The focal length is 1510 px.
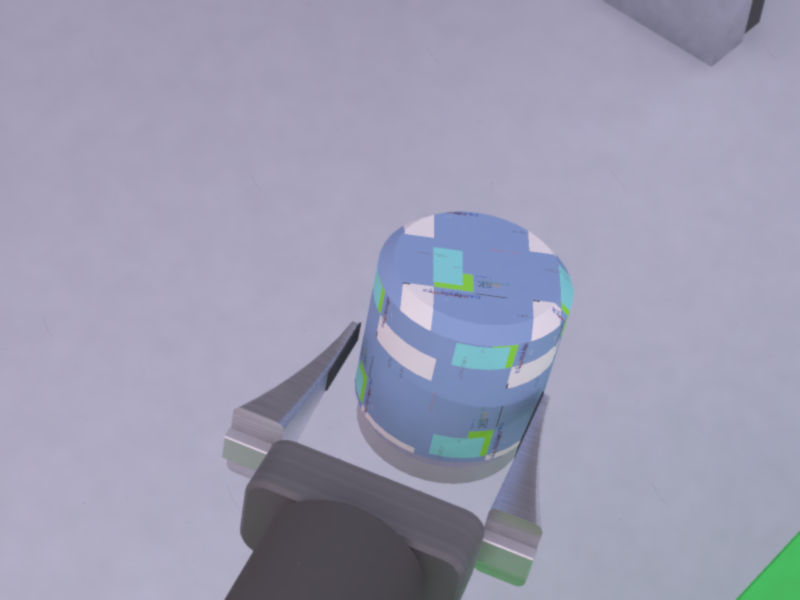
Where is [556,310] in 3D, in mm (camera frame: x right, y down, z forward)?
(65, 4, 626)

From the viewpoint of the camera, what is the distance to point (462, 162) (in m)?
2.124

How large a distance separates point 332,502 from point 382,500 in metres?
0.025

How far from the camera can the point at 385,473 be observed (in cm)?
181.1

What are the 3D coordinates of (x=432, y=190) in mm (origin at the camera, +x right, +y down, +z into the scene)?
(45, -152, 2092)

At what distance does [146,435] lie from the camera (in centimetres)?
184.4

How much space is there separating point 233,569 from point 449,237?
1155 millimetres

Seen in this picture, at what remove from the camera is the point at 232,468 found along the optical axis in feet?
2.031

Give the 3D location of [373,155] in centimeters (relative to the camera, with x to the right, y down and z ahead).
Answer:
(-3.7, -20.4, 213.2)

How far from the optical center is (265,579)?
1.725ft

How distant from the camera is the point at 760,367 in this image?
1.908 m

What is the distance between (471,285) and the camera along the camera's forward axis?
62.7 cm

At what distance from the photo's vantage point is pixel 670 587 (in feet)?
5.640

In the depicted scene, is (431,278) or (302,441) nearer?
(431,278)

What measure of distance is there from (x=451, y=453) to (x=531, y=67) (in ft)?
5.421

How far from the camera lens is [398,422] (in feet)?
2.134

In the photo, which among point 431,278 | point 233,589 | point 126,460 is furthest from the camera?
point 126,460

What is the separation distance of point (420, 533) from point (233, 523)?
48.77 inches

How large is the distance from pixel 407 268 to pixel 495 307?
0.041 metres

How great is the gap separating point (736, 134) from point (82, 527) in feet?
3.498

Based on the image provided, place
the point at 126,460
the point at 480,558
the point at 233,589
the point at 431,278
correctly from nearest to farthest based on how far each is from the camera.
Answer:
the point at 233,589
the point at 480,558
the point at 431,278
the point at 126,460

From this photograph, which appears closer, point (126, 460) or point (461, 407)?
point (461, 407)
